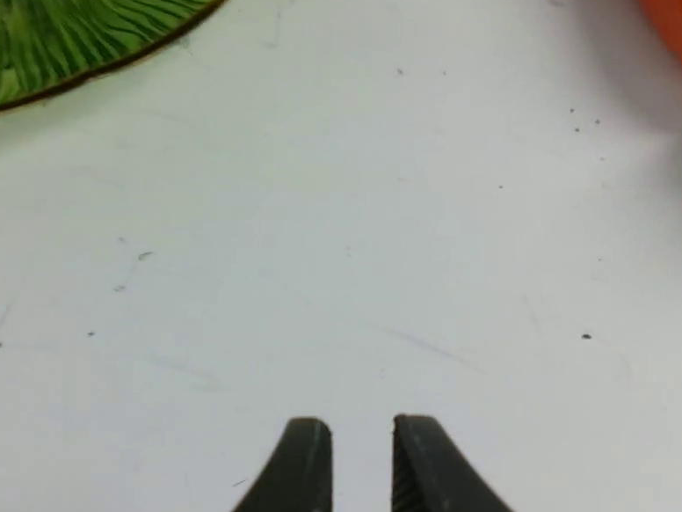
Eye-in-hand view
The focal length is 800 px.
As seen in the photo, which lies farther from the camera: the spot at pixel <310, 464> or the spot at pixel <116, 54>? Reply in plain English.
The spot at pixel <116, 54> is the more distant one.
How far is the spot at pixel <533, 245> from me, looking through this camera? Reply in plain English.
The spot at pixel <533, 245> sits about 0.253m away.
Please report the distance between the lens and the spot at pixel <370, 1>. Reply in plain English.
I'd estimate 0.261m.
